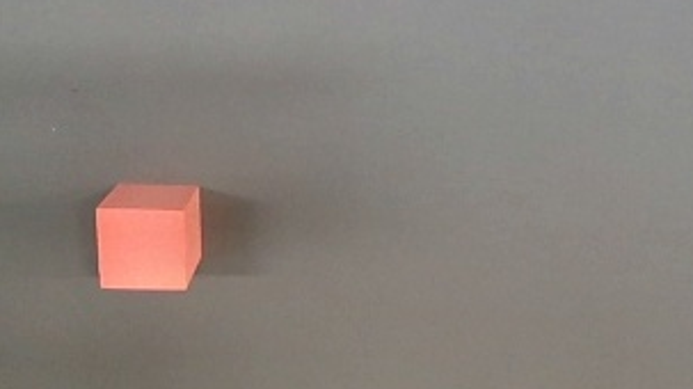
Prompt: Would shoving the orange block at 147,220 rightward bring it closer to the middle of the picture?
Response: yes

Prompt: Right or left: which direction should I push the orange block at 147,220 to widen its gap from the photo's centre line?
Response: left

